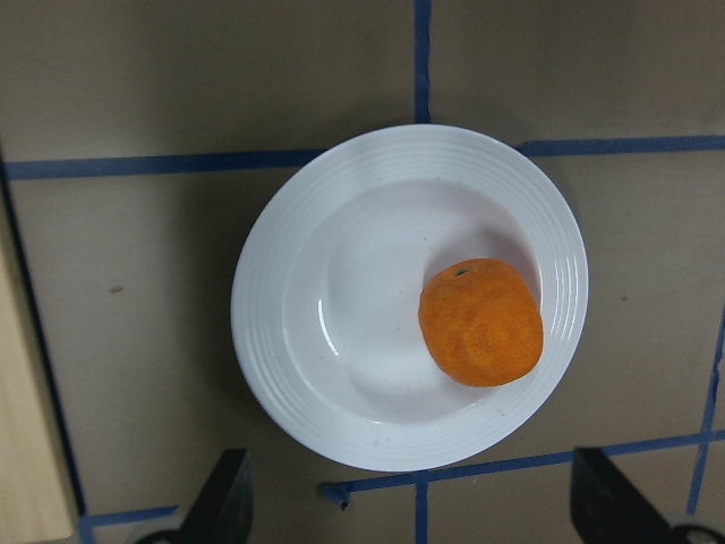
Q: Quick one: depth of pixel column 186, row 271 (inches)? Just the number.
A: 13.4
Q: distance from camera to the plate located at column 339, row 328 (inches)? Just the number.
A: 14.1
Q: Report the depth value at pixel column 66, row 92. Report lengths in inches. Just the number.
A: 11.8
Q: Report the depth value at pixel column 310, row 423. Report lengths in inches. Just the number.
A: 13.8
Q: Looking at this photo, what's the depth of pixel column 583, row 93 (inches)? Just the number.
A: 13.8
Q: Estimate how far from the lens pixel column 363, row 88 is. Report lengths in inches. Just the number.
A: 12.9
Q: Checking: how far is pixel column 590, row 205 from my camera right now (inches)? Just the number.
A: 14.8
